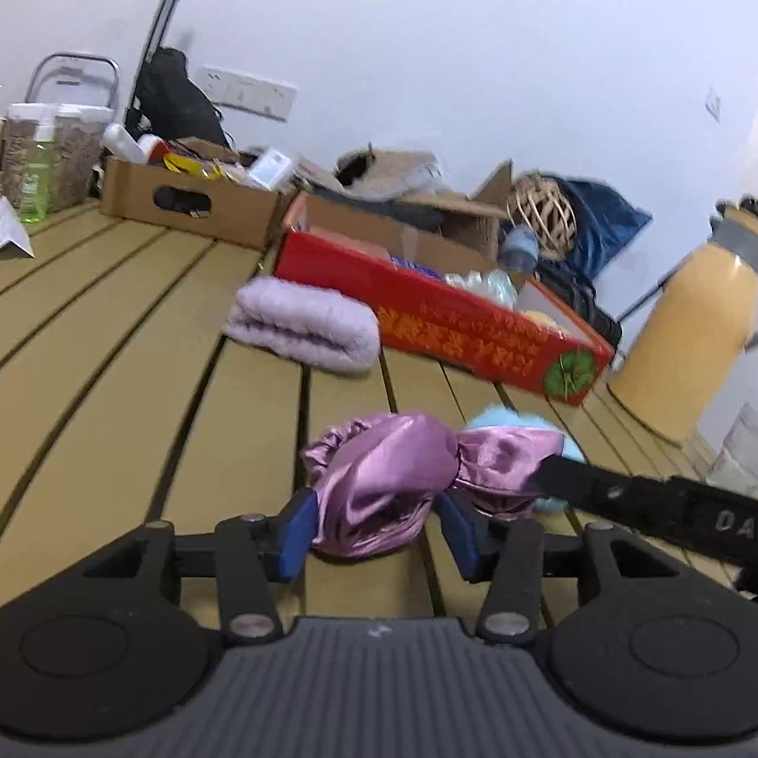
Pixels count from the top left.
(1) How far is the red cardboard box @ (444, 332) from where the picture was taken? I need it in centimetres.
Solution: Approximately 35.5 cm.
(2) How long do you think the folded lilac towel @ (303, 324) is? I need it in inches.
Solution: Approximately 4.0 in.
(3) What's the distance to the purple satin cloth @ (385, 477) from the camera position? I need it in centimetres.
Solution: Approximately 14.9 cm.
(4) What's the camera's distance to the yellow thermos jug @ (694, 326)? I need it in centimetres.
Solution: Approximately 41.6 cm.
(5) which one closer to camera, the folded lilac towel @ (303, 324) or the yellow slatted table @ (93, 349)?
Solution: The yellow slatted table.
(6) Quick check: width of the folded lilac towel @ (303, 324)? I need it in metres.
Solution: Approximately 0.052 m.
